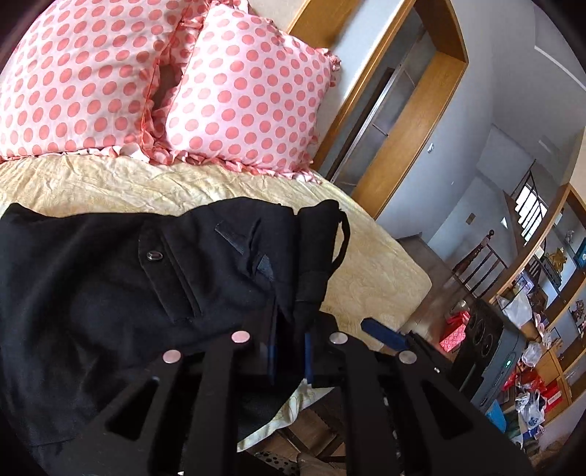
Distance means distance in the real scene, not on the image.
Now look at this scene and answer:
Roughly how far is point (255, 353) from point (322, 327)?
3.0 centimetres

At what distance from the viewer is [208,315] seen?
5.84 inches

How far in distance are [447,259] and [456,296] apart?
1553 mm

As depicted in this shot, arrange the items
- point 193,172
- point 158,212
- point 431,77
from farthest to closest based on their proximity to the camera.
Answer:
point 431,77 → point 193,172 → point 158,212

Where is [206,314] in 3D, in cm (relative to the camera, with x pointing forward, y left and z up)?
(14.8, 6.2, -5.4)

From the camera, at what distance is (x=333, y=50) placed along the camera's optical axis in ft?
1.753

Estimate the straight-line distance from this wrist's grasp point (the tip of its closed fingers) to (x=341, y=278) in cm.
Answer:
21.5

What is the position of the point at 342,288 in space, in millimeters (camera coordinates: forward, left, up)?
(314, -72, -70)

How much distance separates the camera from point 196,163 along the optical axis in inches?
16.24

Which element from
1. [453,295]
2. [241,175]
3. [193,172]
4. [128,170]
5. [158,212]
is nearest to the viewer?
[158,212]

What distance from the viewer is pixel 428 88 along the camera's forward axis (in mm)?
1150

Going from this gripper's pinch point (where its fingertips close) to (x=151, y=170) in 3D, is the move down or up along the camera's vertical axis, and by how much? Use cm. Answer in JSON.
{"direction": "up", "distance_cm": 15.5}

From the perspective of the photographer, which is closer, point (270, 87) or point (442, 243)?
point (270, 87)

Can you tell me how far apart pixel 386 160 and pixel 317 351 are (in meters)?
1.711

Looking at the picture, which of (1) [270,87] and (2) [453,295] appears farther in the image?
(2) [453,295]

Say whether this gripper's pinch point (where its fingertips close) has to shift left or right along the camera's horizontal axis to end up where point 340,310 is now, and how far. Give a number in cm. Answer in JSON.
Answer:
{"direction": "right", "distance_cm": 6.3}

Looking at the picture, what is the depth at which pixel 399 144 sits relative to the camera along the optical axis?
1.412 m

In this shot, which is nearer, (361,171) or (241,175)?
(241,175)

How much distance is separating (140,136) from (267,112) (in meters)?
0.271

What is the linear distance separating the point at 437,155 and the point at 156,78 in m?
2.065

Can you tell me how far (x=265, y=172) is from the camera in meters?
0.523

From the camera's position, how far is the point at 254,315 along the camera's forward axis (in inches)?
3.64

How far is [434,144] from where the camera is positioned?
140.8 cm

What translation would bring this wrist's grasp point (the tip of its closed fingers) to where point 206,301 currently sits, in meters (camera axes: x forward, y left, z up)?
(0.022, 0.063, -0.011)

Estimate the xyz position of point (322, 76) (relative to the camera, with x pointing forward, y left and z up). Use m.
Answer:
(0.468, -0.077, 0.422)

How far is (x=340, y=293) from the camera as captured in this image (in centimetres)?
30.2

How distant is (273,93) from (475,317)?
0.520 metres
